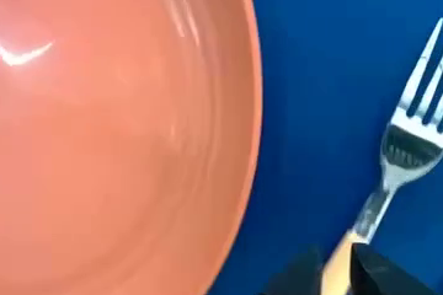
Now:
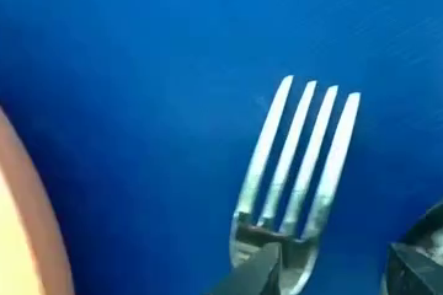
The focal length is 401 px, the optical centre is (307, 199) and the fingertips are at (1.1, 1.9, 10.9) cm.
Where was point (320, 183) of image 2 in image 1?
out of view
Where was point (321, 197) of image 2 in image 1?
out of view
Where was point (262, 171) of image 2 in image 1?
[416, 90]
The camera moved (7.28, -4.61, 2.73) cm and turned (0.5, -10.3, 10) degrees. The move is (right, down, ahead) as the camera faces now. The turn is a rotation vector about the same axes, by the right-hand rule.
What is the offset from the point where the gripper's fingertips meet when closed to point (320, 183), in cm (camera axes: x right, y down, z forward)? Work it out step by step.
Match in image 1: out of view, so can't triangulate
Estimated depth ≈ 11.5 cm
Right of the camera = (x - centre x) × depth / focal length = (320 - 307) × 11.5 / 401 = 0.4 cm
Down from the camera = (y - centre y) × depth / focal length = (183 - 199) × 11.5 / 401 = -0.5 cm
From the fingertips = (right, down, depth) - fingertips = (0.4, -0.5, 11.5) - (1.1, 1.9, 10.9) = (-0.7, -2.4, 0.6) cm
Is that point where the fingertips would close? no
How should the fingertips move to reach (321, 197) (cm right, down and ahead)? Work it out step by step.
Match in image 1: out of view, so can't triangulate
Estimated depth ≈ 11.4 cm
Right of the camera = (x - centre x) × depth / focal length = (321 - 307) × 11.4 / 401 = 0.4 cm
Down from the camera = (y - centre y) × depth / focal length = (197 - 199) × 11.4 / 401 = -0.1 cm
From the fingertips = (right, down, depth) - fingertips = (0.4, -0.1, 11.4) - (1.1, 1.9, 10.9) = (-0.7, -2.0, 0.5) cm
Is that point where the fingertips would close? maybe
